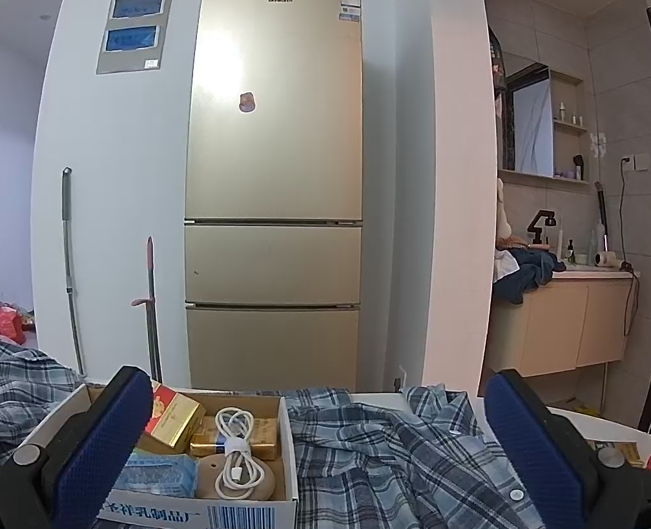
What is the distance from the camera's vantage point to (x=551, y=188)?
1.771 meters

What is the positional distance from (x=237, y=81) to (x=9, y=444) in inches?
43.11

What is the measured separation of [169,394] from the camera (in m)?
0.379

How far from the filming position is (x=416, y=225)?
144.6cm

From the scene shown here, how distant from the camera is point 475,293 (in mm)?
1325

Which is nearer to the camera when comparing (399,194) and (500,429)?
(500,429)

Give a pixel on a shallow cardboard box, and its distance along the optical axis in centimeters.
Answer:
(201,516), 24.2 centimeters

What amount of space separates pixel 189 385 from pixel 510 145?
196.4 cm

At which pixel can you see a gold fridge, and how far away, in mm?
(276, 238), 1151 mm

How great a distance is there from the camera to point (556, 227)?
164.5cm

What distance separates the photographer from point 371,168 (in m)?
1.697

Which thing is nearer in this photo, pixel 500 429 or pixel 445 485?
pixel 500 429

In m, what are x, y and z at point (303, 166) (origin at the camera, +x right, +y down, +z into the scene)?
(-0.065, -0.287, 1.138)

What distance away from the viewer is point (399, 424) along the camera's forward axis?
0.361 m

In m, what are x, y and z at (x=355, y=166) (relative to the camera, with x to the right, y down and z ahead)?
(0.090, -0.290, 1.157)

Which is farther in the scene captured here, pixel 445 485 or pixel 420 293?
pixel 420 293

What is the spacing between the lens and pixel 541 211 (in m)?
1.614

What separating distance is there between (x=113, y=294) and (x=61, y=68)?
45.53 inches

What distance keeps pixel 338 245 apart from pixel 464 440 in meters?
0.861
